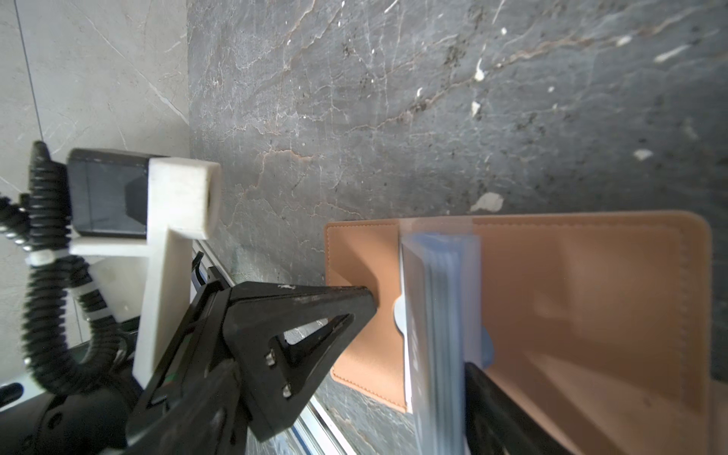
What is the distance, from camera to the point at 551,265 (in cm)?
9.3

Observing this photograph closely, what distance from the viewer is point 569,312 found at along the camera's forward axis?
0.091 m

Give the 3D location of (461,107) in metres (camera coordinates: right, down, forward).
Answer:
(0.051, -0.050, 0.114)

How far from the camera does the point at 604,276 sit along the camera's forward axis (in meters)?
0.085

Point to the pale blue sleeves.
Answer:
(441, 315)

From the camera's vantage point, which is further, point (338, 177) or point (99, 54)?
point (99, 54)

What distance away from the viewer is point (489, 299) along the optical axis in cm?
10.8

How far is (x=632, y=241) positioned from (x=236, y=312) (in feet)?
0.504

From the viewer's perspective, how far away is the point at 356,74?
15.6cm

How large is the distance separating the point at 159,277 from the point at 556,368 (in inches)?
6.11

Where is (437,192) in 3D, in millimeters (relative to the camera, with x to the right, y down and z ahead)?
(44, -16, 126)

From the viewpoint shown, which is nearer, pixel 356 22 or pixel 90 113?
pixel 356 22

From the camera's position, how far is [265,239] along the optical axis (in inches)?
10.54

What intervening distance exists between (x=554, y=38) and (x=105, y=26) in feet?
1.915

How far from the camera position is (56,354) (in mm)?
93

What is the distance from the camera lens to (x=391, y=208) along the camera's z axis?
147 millimetres

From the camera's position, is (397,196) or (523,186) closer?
(523,186)

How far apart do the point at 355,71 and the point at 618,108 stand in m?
0.123
